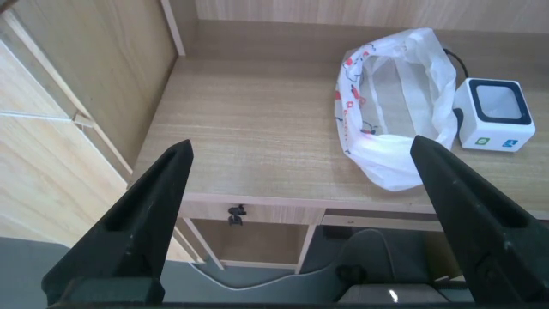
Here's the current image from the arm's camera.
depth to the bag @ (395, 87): 0.574 metres.
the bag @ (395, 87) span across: 0.206 metres.
